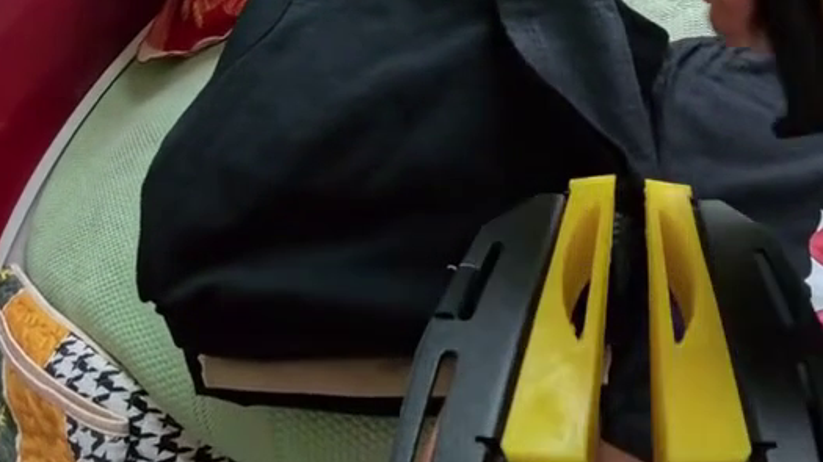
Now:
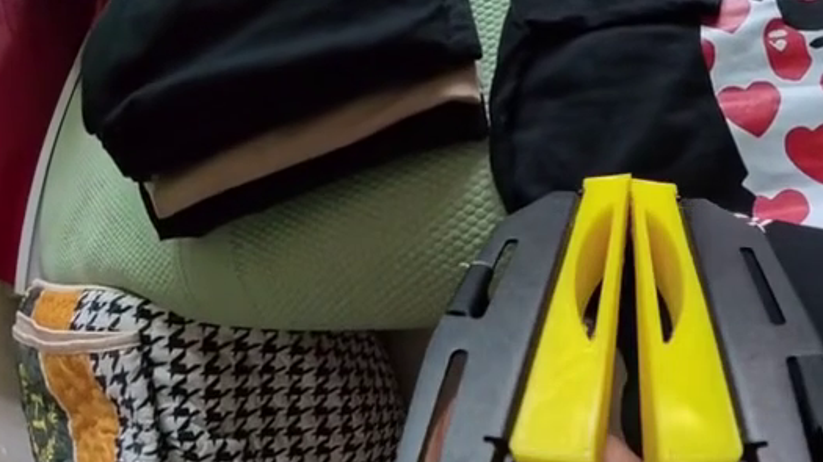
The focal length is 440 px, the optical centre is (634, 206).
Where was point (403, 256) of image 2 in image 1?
out of view
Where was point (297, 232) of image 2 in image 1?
[358, 434]
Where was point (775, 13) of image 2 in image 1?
out of view
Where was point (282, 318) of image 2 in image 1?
out of view
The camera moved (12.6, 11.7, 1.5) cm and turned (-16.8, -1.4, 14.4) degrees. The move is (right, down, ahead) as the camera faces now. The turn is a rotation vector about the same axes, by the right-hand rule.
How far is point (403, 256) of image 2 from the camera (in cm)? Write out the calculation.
Same point in image 1: out of view, so can't triangulate
Estimated depth ≈ 33.4 cm
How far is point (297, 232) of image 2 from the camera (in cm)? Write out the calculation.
Same point in image 1: (358, 434)
Lens distortion: too large to triangulate
Estimated depth ≈ 32.2 cm
